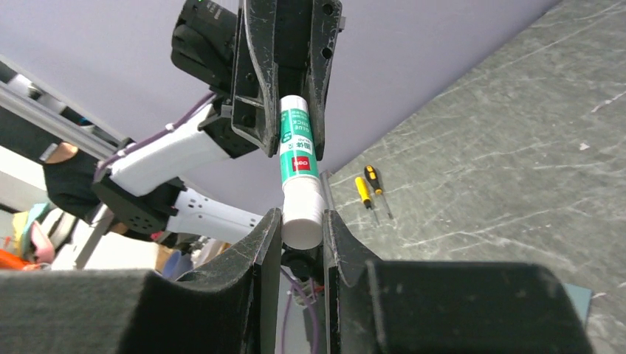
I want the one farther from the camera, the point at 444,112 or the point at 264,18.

the point at 444,112

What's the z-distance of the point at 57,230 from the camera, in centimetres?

about 257.6cm

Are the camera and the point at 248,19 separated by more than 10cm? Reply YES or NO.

YES

